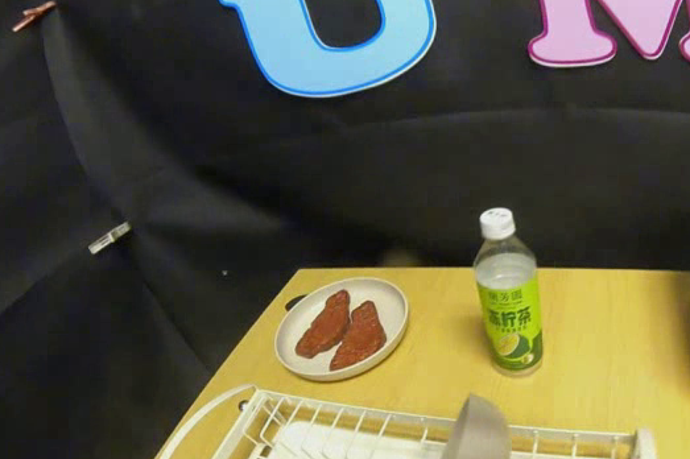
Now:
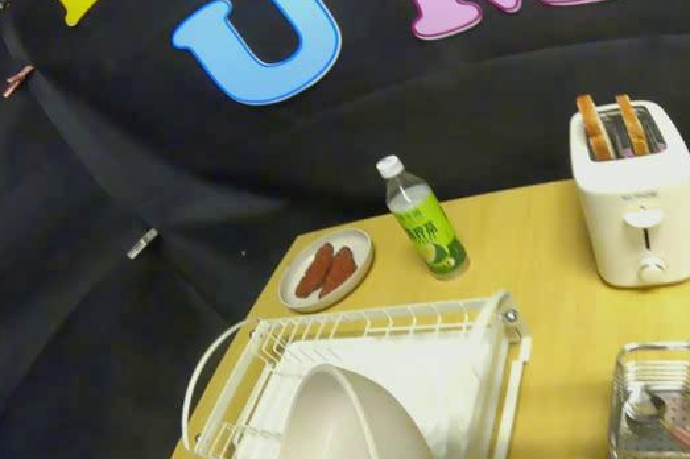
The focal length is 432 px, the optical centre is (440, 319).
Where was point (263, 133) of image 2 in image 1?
[291, 132]
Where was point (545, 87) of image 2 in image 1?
[651, 154]
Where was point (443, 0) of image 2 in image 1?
[578, 23]
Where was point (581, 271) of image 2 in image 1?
[683, 391]
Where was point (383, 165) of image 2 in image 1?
[490, 221]
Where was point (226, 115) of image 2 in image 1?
[252, 99]
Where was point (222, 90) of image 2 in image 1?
[258, 67]
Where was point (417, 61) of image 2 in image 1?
[515, 88]
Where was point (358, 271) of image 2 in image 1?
[389, 340]
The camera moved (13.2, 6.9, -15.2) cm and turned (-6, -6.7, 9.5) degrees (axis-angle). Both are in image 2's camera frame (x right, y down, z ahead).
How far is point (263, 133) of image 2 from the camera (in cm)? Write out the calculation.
Match in image 1: (291, 132)
Lens distortion: too large to triangulate
Depth by eye: about 72.4 cm
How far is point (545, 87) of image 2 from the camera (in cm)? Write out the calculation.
Match in image 1: (651, 154)
Lens distortion: too large to triangulate
Depth by eye: about 58.3 cm
